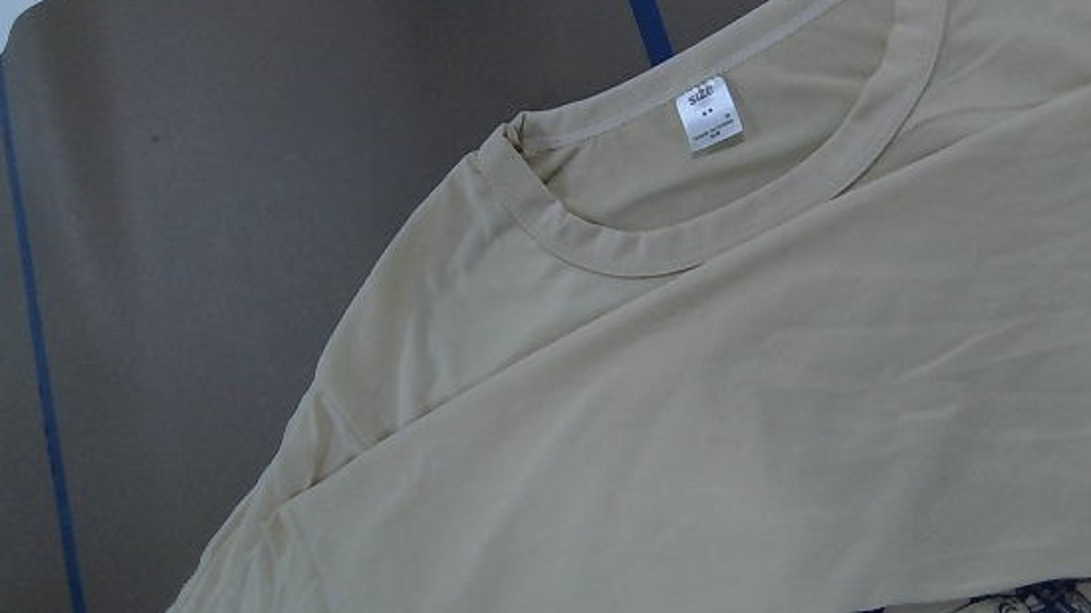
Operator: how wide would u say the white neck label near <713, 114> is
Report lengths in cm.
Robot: 2.0
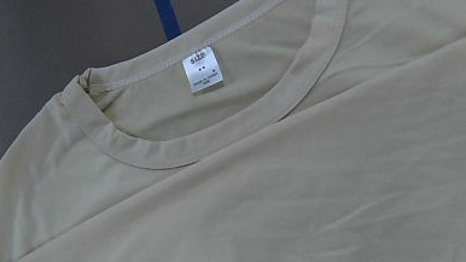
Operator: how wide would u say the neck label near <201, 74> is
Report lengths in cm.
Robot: 2.1
